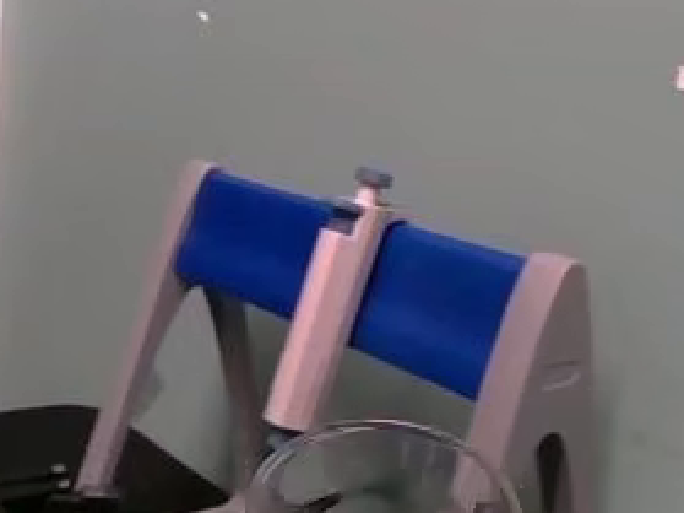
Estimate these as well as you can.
Report the depth value at the surface at (523, 18). (in cm)
54.6

Report the depth value at the surface at (94, 234). (in cm)
93.1

Report the depth value at the surface at (25, 430). (in cm)
83.8

Report the depth value at the surface at (464, 23). (in cm)
57.9

Report the depth value at the surface at (464, 79). (in cm)
58.1

Report the depth value at the surface at (20, 455). (in cm)
79.4

camera to the surface at (143, 278) distance pls
(in cm)
86.7

